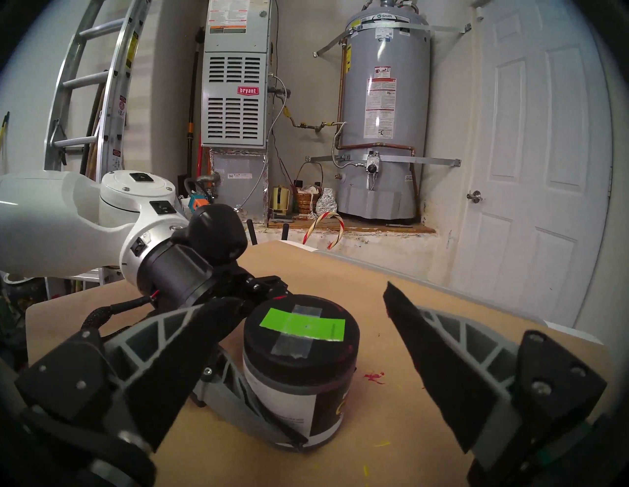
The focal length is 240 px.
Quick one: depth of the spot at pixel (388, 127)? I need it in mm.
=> 1480 millimeters
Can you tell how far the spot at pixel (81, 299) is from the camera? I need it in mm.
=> 261 millimeters
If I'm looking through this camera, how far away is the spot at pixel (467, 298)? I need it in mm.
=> 336 millimeters
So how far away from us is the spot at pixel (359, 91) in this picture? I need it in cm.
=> 150.4 centimeters
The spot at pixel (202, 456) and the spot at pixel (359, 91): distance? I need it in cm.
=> 181.9 centimeters
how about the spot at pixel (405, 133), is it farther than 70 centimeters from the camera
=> yes
